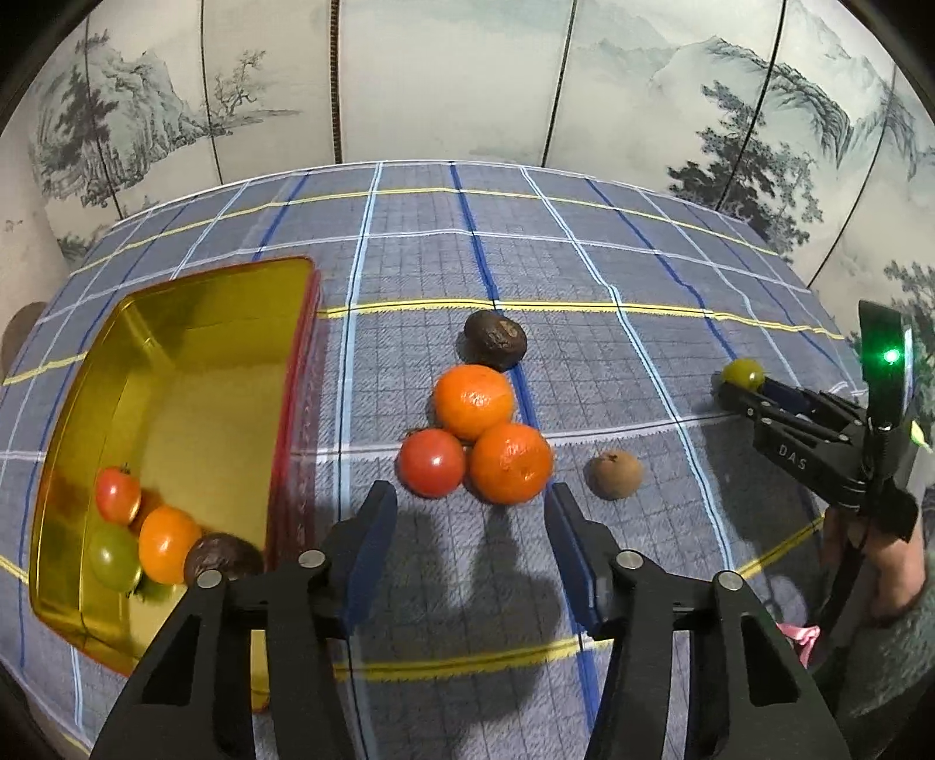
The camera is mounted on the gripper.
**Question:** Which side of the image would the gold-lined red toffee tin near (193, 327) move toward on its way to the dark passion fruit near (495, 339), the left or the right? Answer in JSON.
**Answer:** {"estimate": "right"}

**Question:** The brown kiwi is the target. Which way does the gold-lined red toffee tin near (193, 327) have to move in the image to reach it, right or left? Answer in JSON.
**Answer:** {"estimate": "right"}

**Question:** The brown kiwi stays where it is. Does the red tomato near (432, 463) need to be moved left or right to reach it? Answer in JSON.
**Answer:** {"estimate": "right"}

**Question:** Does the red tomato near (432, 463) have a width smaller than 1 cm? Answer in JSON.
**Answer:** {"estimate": false}

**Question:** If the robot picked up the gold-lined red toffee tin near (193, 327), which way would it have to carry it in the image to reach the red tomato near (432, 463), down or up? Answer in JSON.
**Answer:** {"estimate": "down"}

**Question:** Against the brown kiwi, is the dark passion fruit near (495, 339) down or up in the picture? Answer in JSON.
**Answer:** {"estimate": "up"}

